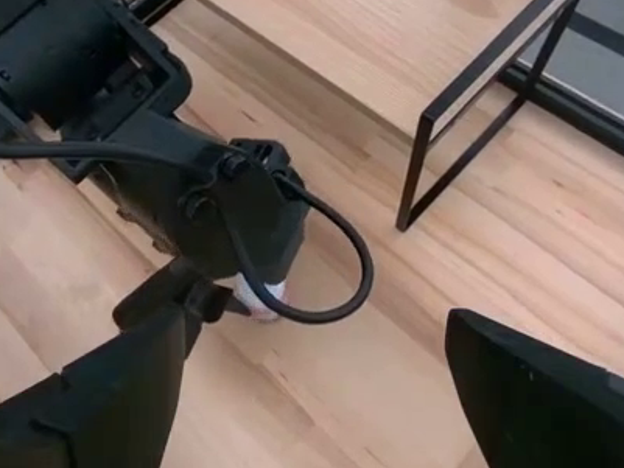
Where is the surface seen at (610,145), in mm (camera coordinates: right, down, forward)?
(292, -87, 517)

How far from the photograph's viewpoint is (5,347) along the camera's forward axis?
18.21 inches

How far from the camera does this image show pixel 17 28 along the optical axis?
0.212 m

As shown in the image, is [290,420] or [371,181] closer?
[290,420]

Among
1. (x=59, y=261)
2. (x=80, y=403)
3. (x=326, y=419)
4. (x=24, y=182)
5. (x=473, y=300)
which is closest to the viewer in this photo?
(x=80, y=403)

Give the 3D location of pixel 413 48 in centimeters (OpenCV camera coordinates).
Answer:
(7.6, -14.0, 39.1)

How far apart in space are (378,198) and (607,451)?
448 mm

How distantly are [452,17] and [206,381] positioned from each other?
36.4cm

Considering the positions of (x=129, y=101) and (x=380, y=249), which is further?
(x=380, y=249)

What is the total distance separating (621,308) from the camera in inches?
18.03

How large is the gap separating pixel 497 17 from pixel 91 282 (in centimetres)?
42.7

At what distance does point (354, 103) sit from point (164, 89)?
17.7 centimetres

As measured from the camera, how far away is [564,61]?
5.137 feet

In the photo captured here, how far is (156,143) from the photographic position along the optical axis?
0.223 metres

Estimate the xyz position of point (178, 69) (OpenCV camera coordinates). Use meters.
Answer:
(-0.066, -0.082, 0.247)

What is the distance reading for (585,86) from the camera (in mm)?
1524

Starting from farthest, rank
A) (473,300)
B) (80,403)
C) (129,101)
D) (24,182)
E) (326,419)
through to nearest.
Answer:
(24,182) → (473,300) → (326,419) → (129,101) → (80,403)

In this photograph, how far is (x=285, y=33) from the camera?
40.4cm

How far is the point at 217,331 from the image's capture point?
462 millimetres

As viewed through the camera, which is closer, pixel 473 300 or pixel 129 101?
pixel 129 101

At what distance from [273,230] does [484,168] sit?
0.332 meters

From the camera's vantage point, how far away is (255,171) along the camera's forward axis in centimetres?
23.6

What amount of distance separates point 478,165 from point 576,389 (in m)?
0.473
